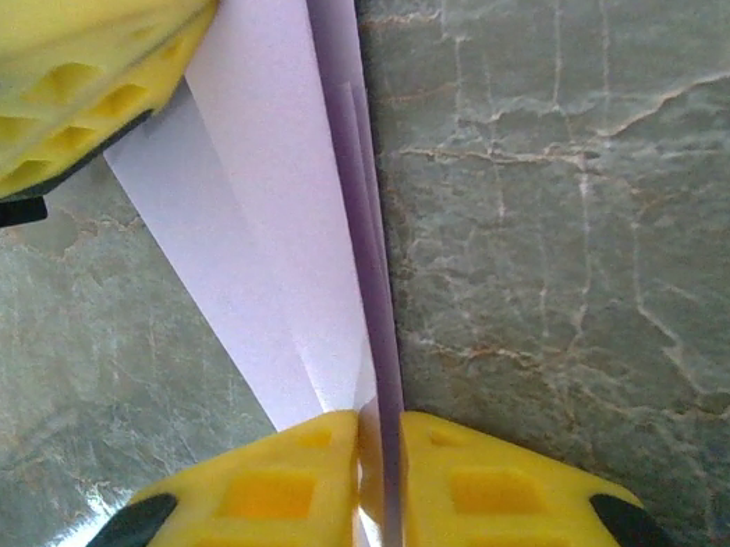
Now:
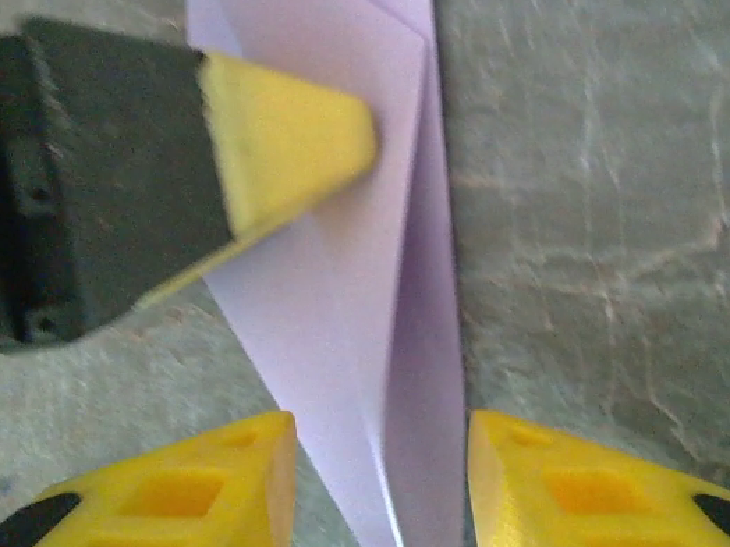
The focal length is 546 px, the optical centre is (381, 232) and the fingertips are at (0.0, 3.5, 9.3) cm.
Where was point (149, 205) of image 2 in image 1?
out of view
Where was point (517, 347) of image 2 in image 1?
[461, 243]
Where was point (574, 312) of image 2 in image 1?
[536, 189]
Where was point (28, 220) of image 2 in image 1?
out of view
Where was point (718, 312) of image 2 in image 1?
out of view
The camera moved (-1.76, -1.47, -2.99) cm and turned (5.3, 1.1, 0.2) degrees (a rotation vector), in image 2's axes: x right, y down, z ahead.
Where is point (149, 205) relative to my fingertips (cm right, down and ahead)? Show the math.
Same point in image 1: out of view, so can't triangulate
Depth by eye ~ 10.1 cm
Right of the camera = (x - centre x) * depth / focal length = (149 - 381) * 10.1 / 546 = -4.3 cm
Down from the camera = (y - centre y) * depth / focal length = (205 - 232) * 10.1 / 546 = -0.5 cm
Offset = (right, down, depth) - fingertips = (-4.3, -0.5, 10.1) - (0.0, 3.5, 9.3) = (-4.3, -4.0, 0.8) cm
Is that point where the fingertips would close? no
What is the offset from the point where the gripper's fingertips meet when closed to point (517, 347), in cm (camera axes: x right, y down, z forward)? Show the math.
Same point in image 1: (461, 243)
Lens distortion: small
With the camera's turn undone = (461, 243) rotated by (-5.3, -1.1, -0.2) degrees = (451, 293)
Shift in x = 451 - 517 = -66 px
Pixels from centre = 451 - 381 = 70 px
Depth = (focal length * move right - pixels from centre * move ahead) / shift = (546 * (-1.76) - 70 * (-2.99)) / (-66) = (-960.96 - (-209.3)) / (-66) = -751.66 / (-66) = 11.4 cm
Right of the camera = (x - centre x) * depth / focal length = (517 - 381) * 11.4 / 546 = 2.8 cm
Down from the camera = (y - centre y) * depth / focal length = (347 - 232) * 11.4 / 546 = 2.4 cm
Offset = (right, down, depth) - fingertips = (2.8, 2.4, 11.4) - (0.0, 3.5, 9.3) = (2.8, -1.1, 2.1) cm
Is that point where the fingertips would close? no
